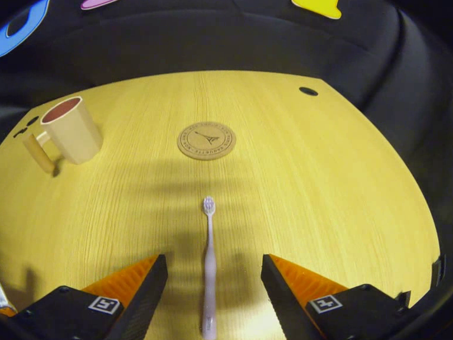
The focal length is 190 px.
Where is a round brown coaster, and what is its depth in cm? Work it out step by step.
Pixel: (207, 138)
Endpoints: (178, 141), (234, 141)
Span in the image = 234 - 178 = 56 px
True span ≈ 9.2 cm
Distance from the camera = focal length · true span / span in the image = 190 · 9.2 / 56 = 31.2 cm
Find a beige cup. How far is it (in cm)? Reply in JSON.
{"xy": [71, 130], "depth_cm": 22.5}
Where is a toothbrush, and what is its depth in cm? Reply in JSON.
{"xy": [209, 262], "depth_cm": 17.9}
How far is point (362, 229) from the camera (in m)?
0.191
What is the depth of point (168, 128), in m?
0.323
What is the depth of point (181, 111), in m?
0.355
